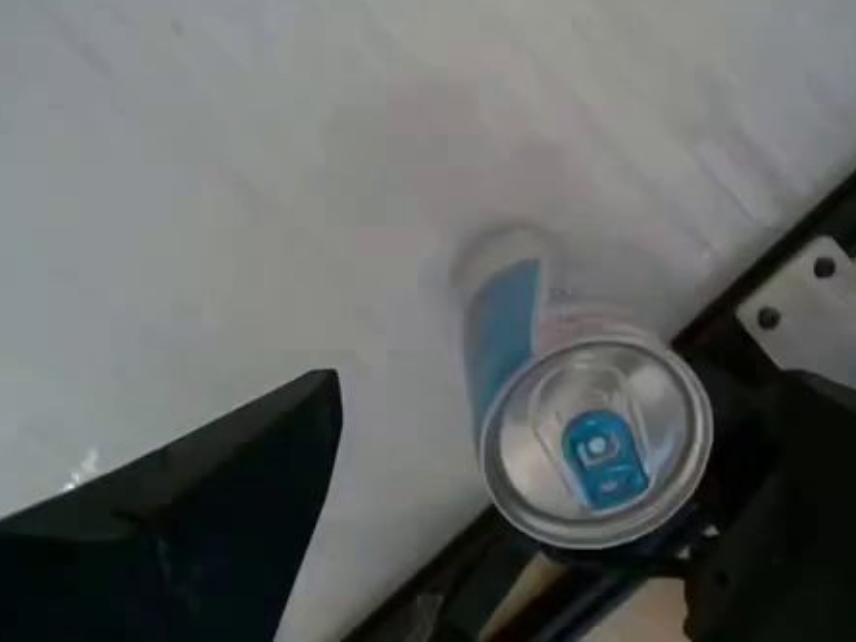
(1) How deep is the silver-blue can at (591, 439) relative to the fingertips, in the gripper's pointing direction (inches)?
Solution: 2.1 inches
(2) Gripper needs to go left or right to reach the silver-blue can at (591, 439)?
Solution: Right
